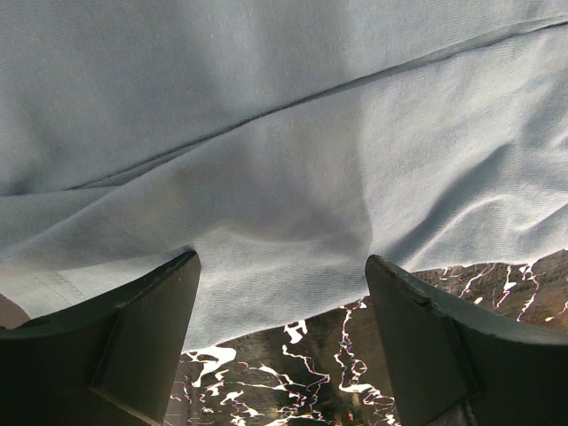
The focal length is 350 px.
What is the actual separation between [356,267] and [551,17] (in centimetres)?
11.7

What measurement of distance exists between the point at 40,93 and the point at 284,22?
73 millimetres

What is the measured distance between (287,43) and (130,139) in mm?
58

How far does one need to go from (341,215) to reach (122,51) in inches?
3.65

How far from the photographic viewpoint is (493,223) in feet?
0.53

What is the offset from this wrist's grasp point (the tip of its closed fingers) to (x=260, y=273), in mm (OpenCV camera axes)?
(-9, 7, 9)

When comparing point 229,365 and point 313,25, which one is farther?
point 229,365

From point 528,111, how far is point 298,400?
0.25 m

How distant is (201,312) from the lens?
17.1cm

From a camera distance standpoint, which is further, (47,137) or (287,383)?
(287,383)

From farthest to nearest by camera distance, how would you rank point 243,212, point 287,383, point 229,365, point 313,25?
1. point 287,383
2. point 229,365
3. point 243,212
4. point 313,25

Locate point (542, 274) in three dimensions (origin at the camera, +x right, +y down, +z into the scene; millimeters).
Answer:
(165, 37, 219)

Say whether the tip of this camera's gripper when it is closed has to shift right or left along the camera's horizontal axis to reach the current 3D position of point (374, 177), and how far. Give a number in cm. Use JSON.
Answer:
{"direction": "right", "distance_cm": 3.7}

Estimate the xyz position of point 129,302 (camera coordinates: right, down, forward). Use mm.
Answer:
(-41, 22, 90)

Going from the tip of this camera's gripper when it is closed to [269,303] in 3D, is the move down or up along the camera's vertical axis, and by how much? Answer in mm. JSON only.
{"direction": "down", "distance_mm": 24}

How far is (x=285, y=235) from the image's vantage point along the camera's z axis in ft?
0.46

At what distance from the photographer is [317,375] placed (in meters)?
0.25

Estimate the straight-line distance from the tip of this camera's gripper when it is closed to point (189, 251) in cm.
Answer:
3.8

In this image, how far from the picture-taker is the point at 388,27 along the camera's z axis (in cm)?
10.4

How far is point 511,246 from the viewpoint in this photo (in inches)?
6.85

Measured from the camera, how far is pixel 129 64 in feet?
0.32

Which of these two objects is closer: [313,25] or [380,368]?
[313,25]

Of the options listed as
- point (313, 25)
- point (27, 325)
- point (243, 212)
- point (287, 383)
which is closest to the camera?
point (27, 325)

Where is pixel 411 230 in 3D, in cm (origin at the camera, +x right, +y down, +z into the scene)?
(5.8, 0.6, 15.8)

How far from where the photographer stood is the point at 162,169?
11.5cm

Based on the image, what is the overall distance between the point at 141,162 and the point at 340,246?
87 mm

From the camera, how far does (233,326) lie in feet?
0.57
